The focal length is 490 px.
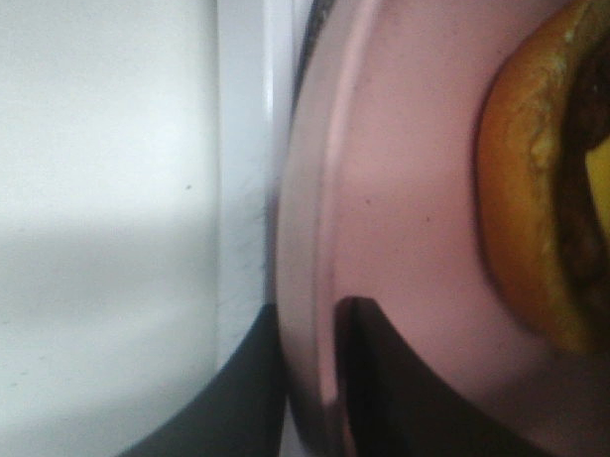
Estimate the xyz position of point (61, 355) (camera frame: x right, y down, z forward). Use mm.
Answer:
(-69, 36, 145)

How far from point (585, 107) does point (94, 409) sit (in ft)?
0.521

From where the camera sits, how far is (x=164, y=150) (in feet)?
0.512

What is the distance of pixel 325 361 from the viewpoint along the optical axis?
8.9 centimetres

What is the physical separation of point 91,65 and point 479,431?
135 millimetres

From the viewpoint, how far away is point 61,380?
0.145 metres

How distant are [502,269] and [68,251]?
0.405ft

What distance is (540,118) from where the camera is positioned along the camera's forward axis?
0.423ft

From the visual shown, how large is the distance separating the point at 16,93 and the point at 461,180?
0.406ft

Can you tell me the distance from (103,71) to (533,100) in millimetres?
120

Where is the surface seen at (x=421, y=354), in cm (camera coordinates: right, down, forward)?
(3.1, 3.4, 13.6)

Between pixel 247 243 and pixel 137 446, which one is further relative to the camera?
pixel 247 243

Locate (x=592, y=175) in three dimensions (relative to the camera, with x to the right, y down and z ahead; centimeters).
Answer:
(6.9, -1.3, 11.9)

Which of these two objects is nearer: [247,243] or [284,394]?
[284,394]

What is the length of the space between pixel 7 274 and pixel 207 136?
0.070 metres

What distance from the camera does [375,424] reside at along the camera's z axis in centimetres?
8.9

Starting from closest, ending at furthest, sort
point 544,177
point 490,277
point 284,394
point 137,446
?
point 137,446 → point 284,394 → point 544,177 → point 490,277

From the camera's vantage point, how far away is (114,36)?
0.145m

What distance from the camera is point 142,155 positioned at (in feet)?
0.500

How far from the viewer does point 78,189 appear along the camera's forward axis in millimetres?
144

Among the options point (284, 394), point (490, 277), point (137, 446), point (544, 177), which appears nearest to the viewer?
point (137, 446)

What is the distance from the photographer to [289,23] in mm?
121

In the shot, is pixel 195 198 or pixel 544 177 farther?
pixel 195 198
